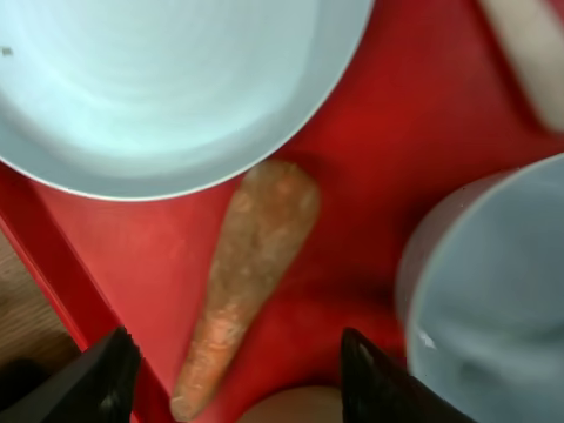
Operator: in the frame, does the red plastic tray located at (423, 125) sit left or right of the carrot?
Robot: right
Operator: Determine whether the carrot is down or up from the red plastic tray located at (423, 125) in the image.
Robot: down
